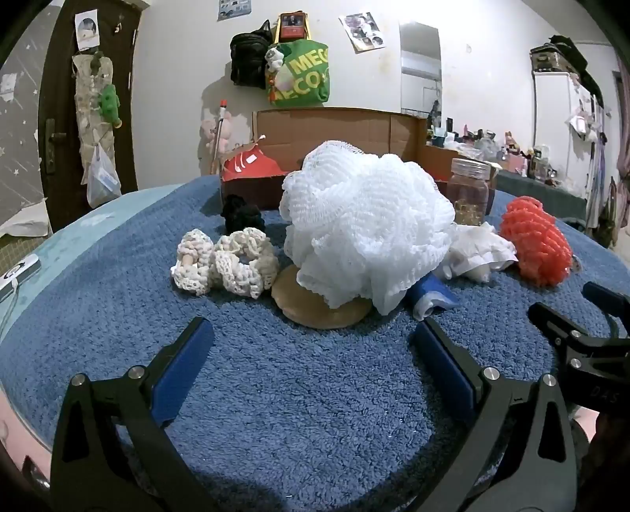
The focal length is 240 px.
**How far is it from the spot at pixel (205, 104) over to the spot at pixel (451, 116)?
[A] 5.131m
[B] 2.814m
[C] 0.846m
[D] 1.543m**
[D]

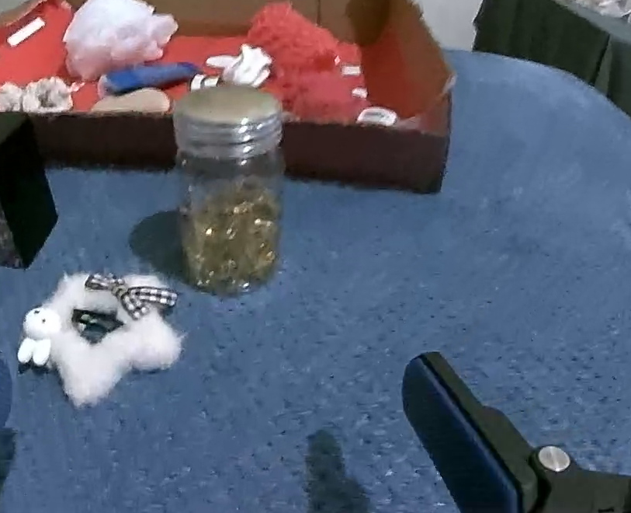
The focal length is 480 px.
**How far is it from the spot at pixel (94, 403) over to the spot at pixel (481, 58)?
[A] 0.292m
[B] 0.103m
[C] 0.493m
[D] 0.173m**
[C]

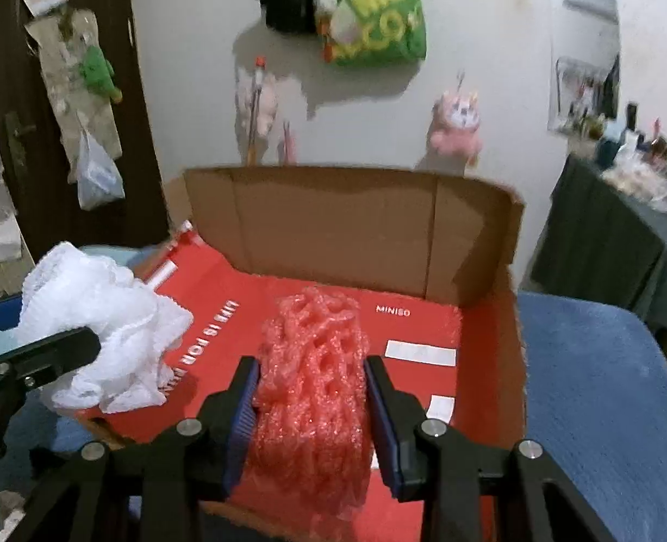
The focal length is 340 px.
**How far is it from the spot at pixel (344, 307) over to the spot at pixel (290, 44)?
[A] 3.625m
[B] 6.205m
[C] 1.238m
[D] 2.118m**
[C]

